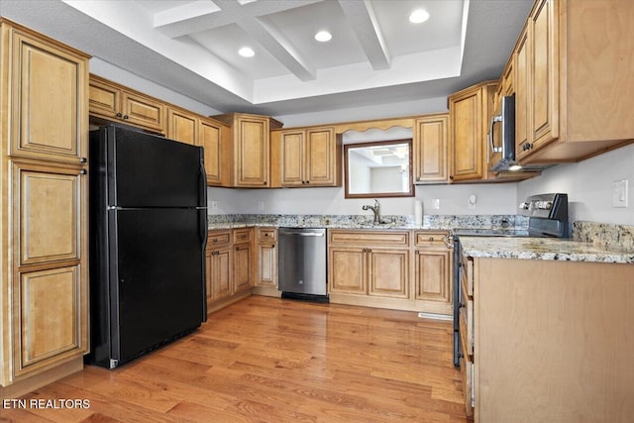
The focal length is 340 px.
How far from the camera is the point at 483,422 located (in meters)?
1.41

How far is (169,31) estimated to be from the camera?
2762 mm

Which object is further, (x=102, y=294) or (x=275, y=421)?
(x=102, y=294)

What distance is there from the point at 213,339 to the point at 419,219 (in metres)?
2.47

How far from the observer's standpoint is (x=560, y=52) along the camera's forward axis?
1324 mm

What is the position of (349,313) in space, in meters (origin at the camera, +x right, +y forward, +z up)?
(0.33, 3.51, -1.06)

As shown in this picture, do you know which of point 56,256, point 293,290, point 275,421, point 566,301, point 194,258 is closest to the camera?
point 566,301

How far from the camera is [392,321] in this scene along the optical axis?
3.24 m

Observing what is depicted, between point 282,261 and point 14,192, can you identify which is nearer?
point 14,192

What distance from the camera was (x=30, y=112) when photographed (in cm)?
196

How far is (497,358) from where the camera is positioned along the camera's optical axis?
1.39 m

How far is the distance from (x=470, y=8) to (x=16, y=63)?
271 cm

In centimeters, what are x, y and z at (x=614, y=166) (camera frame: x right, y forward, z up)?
(138, 157, 21)

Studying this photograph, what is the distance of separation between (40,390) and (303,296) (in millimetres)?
2504

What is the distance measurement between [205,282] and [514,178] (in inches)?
119

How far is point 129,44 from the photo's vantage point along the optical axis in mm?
2635

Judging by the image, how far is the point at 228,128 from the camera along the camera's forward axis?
4133 millimetres

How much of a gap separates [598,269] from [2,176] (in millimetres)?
2867

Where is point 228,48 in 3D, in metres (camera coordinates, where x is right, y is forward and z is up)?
(-0.87, 3.32, 1.60)

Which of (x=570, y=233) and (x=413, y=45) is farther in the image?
(x=413, y=45)

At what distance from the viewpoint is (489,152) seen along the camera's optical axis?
3.01 metres

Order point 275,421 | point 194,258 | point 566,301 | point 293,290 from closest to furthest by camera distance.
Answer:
point 566,301 < point 275,421 < point 194,258 < point 293,290

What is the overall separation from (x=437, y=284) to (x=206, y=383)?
237 cm
